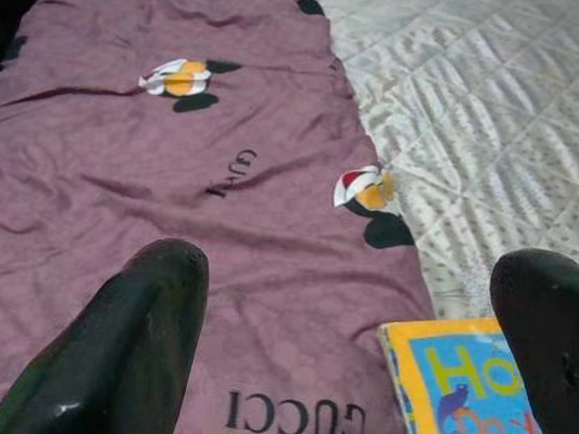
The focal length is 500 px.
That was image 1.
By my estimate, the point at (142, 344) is 6.7 centimeters from the camera.
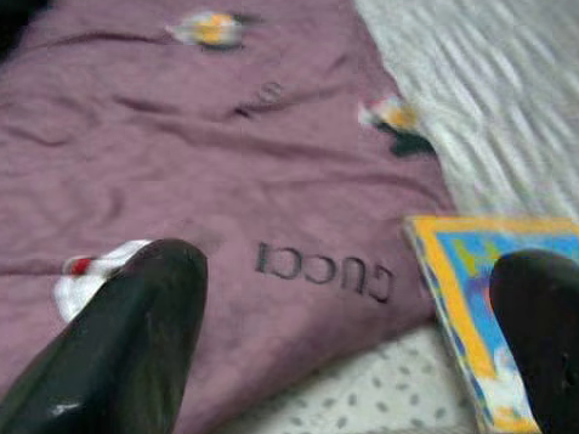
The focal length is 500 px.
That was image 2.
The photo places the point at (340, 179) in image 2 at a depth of 44.5 centimeters.
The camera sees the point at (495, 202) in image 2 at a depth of 45.4 centimeters.
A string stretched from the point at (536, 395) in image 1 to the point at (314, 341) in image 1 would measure 28.6 centimeters.
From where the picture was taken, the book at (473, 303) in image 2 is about 33.8 centimeters away.
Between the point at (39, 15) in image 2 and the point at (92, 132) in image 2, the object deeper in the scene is the point at (39, 15) in image 2.
